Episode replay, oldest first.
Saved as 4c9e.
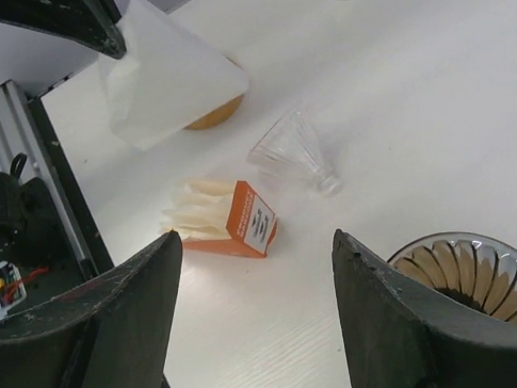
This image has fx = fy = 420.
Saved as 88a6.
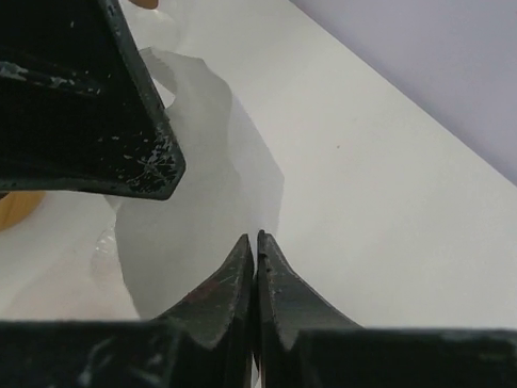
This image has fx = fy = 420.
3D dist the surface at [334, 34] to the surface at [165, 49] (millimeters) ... 265
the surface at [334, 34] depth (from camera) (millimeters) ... 641
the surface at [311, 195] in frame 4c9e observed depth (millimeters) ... 492
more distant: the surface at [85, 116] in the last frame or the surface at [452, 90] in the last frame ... surface at [452, 90] in the last frame
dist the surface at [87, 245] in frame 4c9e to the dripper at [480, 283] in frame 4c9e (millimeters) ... 454
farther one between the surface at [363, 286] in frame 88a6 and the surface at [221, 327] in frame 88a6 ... surface at [363, 286] in frame 88a6
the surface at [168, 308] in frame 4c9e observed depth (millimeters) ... 128
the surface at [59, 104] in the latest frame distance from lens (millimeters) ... 82
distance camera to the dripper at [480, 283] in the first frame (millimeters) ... 269
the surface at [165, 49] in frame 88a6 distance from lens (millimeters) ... 551
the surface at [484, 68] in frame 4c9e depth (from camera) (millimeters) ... 500
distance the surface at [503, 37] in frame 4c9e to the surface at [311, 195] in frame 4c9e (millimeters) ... 316
